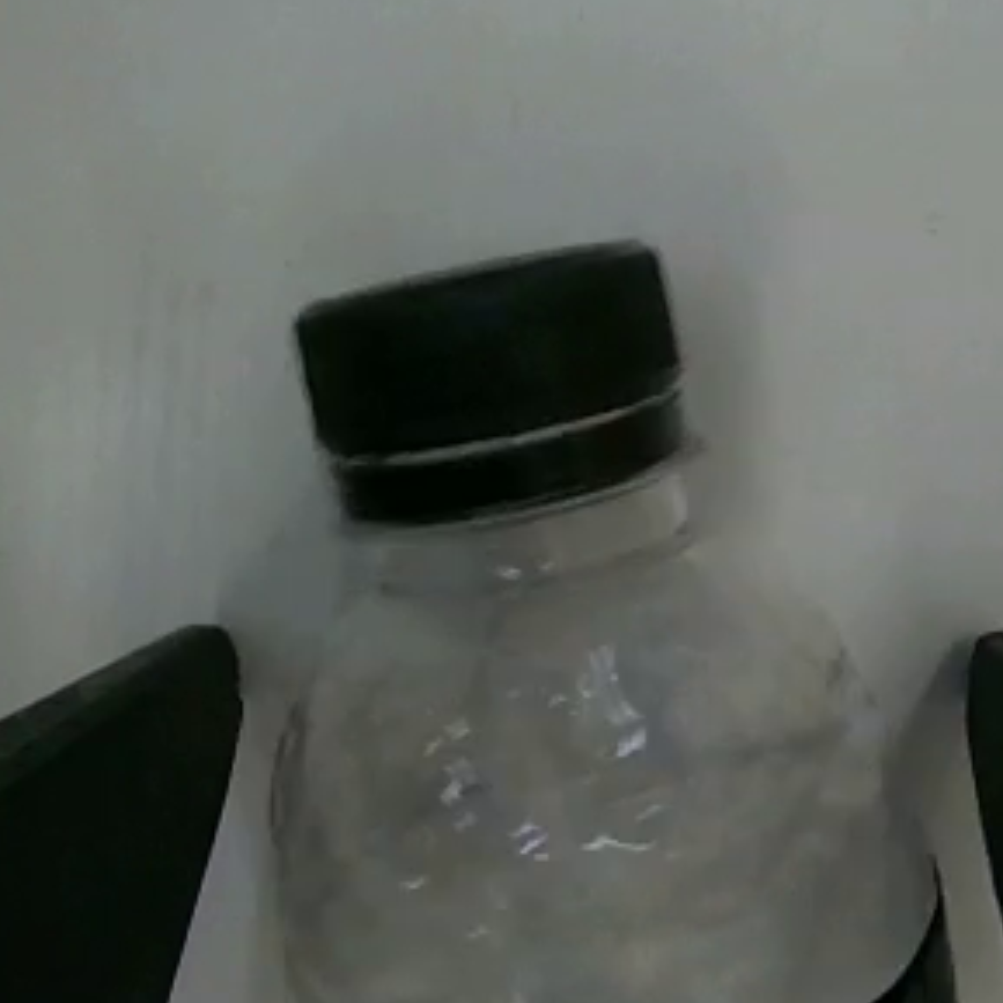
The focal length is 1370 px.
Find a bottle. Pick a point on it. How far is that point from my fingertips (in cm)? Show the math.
Where the fingertips would meet: pixel (595, 658), depth ≈ 14.9 cm
Bottle: pixel (622, 980), depth ≈ 10.6 cm
Ahead = object depth − fingertip depth = 10.6 − 14.9 = -4.3 cm
Right of the fingertips ≈ 0.4 cm
Down from the fingertips ≈ 2.0 cm
Straight-line distance = √(ahead² + right² + down²) = √((-4.3)² + 0.4² + 2.0²) = 4.8 cm
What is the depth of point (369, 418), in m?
0.109
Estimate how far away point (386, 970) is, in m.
0.111
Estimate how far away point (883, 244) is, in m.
0.134
